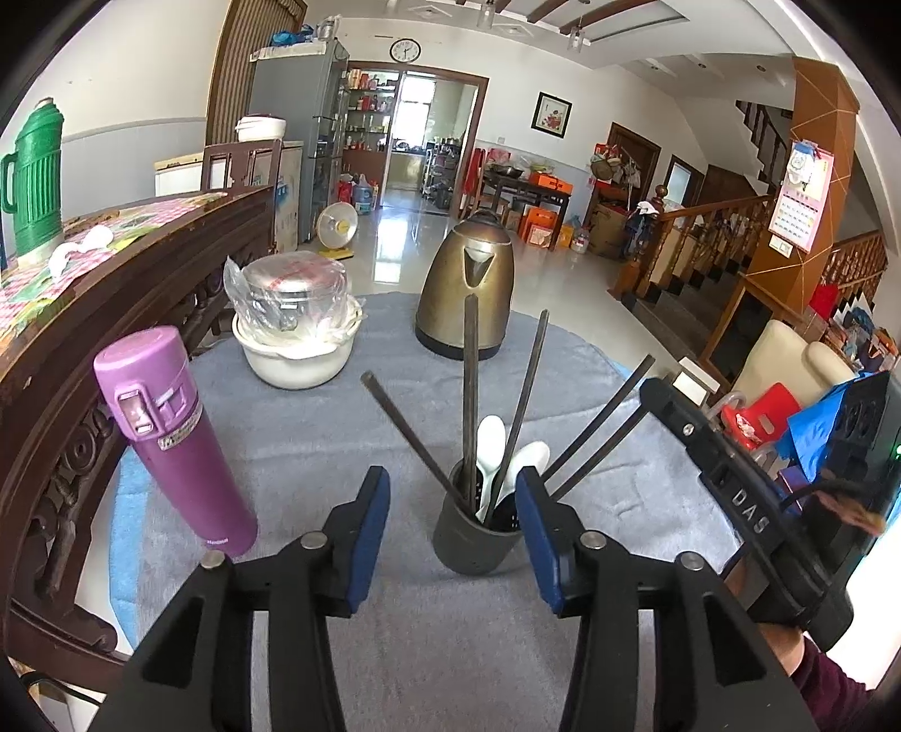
Prompt: Pushing the brass kettle in a straight line until it touches the purple flask: which way does the brass kettle travel in the camera's view, left or right?
Response: left

Prompt: If the photo were rotated 90 degrees counterclockwise, would the brass kettle appear below or above the purple flask?
Response: above

Prompt: Towing the brass kettle and the purple flask away from the lens together, is the brass kettle the trailing one?
Response: no

